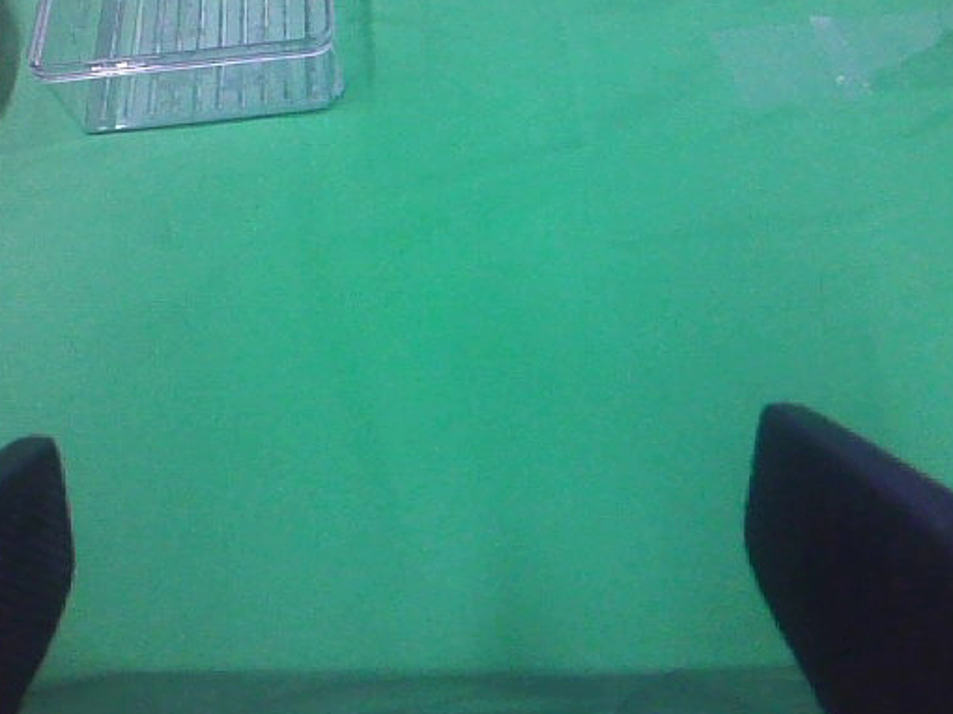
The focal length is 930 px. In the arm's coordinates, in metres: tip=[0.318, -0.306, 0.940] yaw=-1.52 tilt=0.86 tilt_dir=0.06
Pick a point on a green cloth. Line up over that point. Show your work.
Green cloth: pixel (400, 372)
Spot straight below the gripper: (383, 647)
Gap right in the picture ≈ 0.008 m
Gap up in the picture ≈ 0.098 m
Picture right, in the arm's axes = (cos(yaw), sin(yaw)) = (cos(-1.52), sin(-1.52)) = (0.051, -0.999)
Picture up, in the arm's axes = (-sin(yaw), cos(yaw)) = (0.999, 0.051)
Move = gap right * picture right + gap up * picture up = 0.008 * (0.051, -0.999) + 0.098 * (0.999, 0.051) = (0.098, -0.003) m
Goal = tip + move = (0.318, -0.306) + (0.098, -0.003) = (0.416, -0.309) m
Distance to move = sqrt(0.098^2 + (-0.003)^2) = 0.098 m
Lined up before moving (within 0.02 m)? 0.098 >= 0.02, so no
